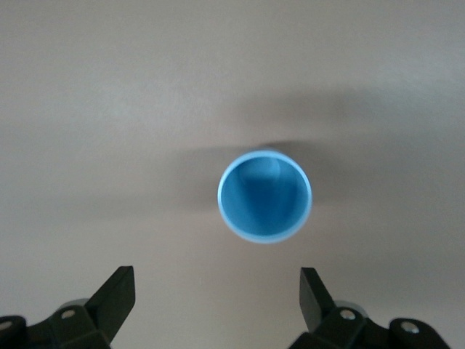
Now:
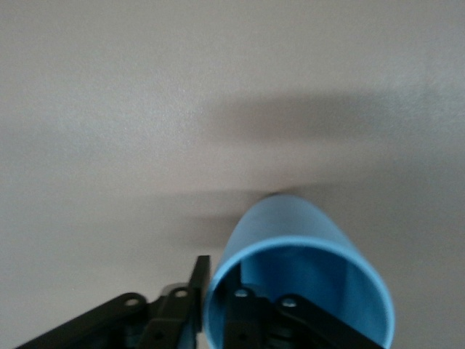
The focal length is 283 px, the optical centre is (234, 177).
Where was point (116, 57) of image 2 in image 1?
[152, 68]
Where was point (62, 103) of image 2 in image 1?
[117, 97]
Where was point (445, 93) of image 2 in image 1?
[357, 89]
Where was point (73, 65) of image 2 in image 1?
[125, 73]
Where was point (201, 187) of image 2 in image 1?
[206, 150]
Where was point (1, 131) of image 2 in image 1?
[78, 116]
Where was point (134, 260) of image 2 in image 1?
[163, 200]
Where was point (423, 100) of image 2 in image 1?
[344, 94]
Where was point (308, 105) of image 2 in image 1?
[273, 97]
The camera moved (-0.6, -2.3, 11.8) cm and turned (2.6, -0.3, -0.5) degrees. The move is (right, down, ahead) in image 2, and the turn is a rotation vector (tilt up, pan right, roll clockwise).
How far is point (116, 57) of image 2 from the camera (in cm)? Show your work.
Match in image 1: (152, 68)
Lens distortion: small
Without the rotation = (152, 68) rotated by (-2.6, 0.3, 0.5) degrees = (156, 82)
Parallax in x = 156 - 116 = 40 px
Pixels from centre = 156 - 234 = -78 px
Depth = (focal length × move right - pixels from centre × move ahead) / parallax = (283 × (-0.6) - (-78) × 11.8) / 40 = (-169.8 - (-920.4)) / 40 = 750.6 / 40 = 18.8 cm
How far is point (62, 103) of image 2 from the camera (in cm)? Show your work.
Match in image 1: (117, 97)
Lens distortion: small
Without the rotation = (117, 97) rotated by (-2.6, 0.3, 0.5) degrees = (121, 110)
Parallax in x = 121 - 62 = 59 px
Pixels from centre = 121 - 234 = -113 px
Depth = (focal length × move right - pixels from centre × move ahead) / parallax = (283 × (-0.6) - (-113) × 11.8) / 59 = (-169.8 - (-1333.4)) / 59 = 1163.6 / 59 = 19.7 cm
